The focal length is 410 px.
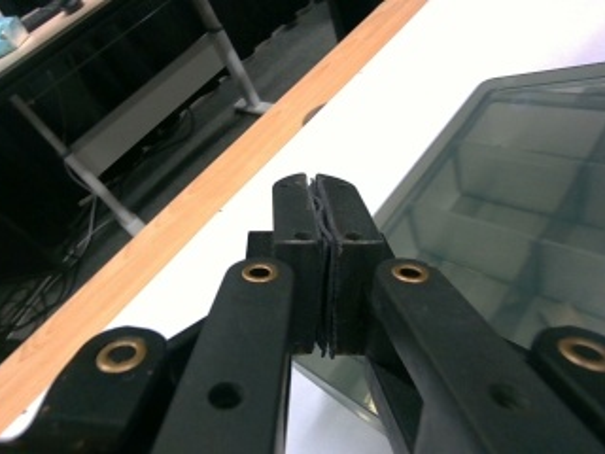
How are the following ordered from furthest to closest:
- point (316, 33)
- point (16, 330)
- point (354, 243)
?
point (316, 33)
point (16, 330)
point (354, 243)

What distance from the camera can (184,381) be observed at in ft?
0.175

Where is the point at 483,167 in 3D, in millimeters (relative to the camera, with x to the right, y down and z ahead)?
(97, -32, 225)

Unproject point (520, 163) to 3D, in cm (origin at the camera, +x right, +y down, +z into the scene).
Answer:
(10.8, -3.1, 20.8)

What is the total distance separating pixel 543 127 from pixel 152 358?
22.7cm

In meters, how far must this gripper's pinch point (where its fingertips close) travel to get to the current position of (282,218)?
0.022

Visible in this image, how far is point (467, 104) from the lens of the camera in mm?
243

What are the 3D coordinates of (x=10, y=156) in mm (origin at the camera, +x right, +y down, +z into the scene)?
(-1130, -274, 1518)

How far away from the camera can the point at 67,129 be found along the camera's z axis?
60.22 inches

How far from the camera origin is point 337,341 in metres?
0.089

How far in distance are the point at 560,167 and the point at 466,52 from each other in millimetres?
210

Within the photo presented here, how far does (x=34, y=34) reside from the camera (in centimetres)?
98.3

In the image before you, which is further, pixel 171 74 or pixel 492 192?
pixel 171 74

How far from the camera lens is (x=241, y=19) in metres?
1.984

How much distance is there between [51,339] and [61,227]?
1.601 meters

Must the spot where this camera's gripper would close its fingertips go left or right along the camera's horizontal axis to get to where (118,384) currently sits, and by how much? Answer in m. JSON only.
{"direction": "left", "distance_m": 0.029}

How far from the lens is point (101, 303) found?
13.72 inches

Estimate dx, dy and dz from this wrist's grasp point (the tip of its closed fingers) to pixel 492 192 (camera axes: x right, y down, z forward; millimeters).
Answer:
(98, -21, 113)

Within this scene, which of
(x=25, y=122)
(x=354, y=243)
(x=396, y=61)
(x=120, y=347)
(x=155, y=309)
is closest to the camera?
(x=120, y=347)

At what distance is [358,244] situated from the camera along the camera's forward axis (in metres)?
0.084

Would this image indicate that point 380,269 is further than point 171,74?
No

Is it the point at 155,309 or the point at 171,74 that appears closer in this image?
the point at 155,309

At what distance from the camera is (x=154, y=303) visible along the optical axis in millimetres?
298

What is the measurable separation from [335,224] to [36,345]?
0.364m

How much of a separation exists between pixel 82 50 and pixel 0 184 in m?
0.602

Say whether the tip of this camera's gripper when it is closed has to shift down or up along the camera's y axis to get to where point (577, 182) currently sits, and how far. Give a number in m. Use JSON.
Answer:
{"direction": "up", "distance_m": 0.022}
